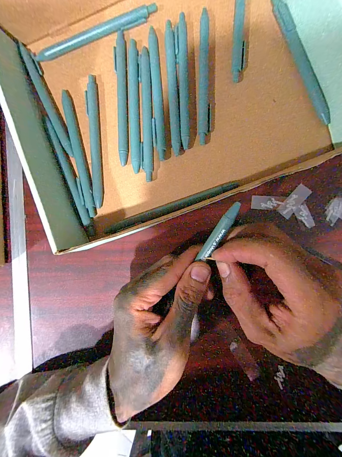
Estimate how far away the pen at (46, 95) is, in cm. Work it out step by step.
Opposite edges: (21, 43), (72, 157)
Real size parallel to the image plane ~ 14.1 cm
Apparent size = sqrt((72 - 21)**2 + (157 - 43)**2) = 125 px
Focal length ~ 200 px
Distance from the camera = focal length * real size / apparent size = 200 * 14.1 / 125 = 22.6 cm
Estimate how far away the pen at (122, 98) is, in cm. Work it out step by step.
Opposite edges: (119, 30), (123, 166)
Real size parallel to the image plane ~ 15.0 cm
Apparent size = sqrt((123 - 119)**2 + (166 - 30)**2) = 136 px
Distance from the camera = focal length * real size / apparent size = 200 * 15.0 / 136 = 22.1 cm
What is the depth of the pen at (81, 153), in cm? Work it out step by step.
Opposite edges: (64, 90), (93, 217)
Real size parallel to the image plane ~ 14.4 cm
Apparent size = sqrt((93 - 64)**2 + (217 - 90)**2) = 130 px
Distance from the camera = focal length * real size / apparent size = 200 * 14.4 / 130 = 22.2 cm
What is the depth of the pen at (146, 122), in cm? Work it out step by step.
Opposite edges: (145, 46), (149, 181)
Real size parallel to the image plane ~ 14.6 cm
Apparent size = sqrt((149 - 145)**2 + (181 - 46)**2) = 135 px
Distance from the camera = focal length * real size / apparent size = 200 * 14.6 / 135 = 21.6 cm
